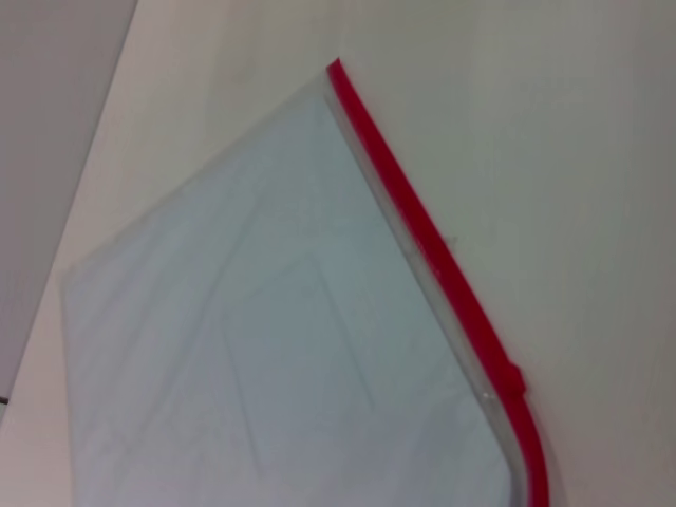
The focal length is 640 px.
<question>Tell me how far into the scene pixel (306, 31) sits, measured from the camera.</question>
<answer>Approximately 0.45 m.</answer>
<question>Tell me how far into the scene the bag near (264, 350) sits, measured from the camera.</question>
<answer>Approximately 0.33 m.</answer>
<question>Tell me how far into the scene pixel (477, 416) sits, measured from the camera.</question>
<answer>Approximately 0.25 m.</answer>
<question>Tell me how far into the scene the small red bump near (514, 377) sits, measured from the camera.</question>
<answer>Approximately 0.25 m.</answer>
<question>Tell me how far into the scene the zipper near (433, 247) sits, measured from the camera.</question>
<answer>Approximately 0.30 m.</answer>
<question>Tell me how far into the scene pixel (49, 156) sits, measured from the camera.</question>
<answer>Approximately 0.51 m.</answer>
